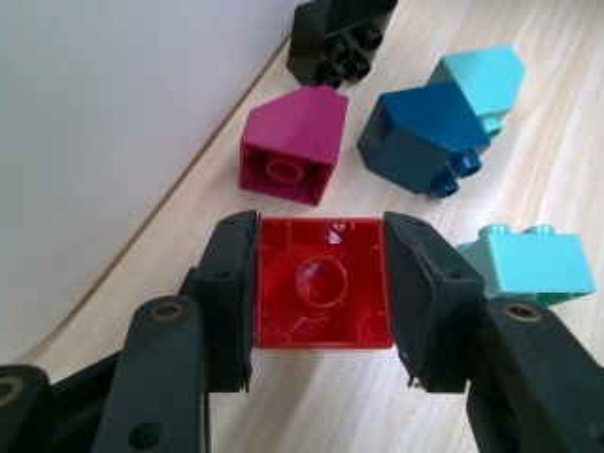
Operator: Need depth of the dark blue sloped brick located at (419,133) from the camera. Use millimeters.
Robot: 140 millimeters
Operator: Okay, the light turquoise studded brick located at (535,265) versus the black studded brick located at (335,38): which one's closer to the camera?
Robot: the light turquoise studded brick
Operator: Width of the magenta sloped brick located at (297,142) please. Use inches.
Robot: 1.2 inches
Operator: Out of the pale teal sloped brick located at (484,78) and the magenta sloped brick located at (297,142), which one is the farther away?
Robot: the pale teal sloped brick
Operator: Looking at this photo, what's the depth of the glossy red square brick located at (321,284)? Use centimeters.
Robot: 9.5 centimeters
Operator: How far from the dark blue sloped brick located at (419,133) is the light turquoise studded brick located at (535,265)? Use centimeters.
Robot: 5.6 centimeters
